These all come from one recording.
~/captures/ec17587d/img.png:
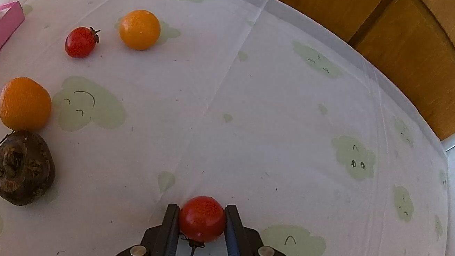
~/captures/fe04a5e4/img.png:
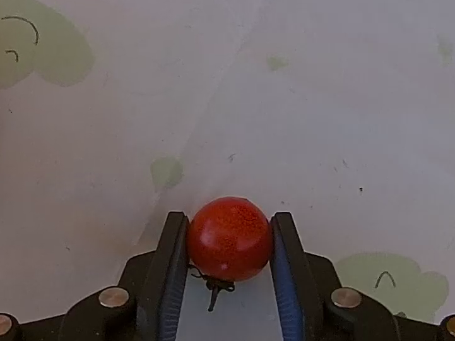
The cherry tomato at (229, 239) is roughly 2.6 centimetres across.
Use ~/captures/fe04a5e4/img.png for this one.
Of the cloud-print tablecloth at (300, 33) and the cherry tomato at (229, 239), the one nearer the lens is the cherry tomato.
